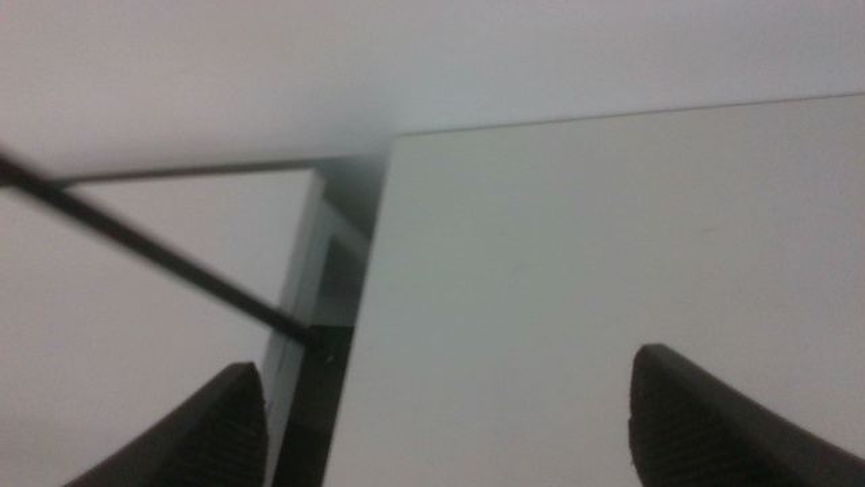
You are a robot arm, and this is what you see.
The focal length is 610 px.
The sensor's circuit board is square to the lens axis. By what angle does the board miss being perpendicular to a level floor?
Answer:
54°
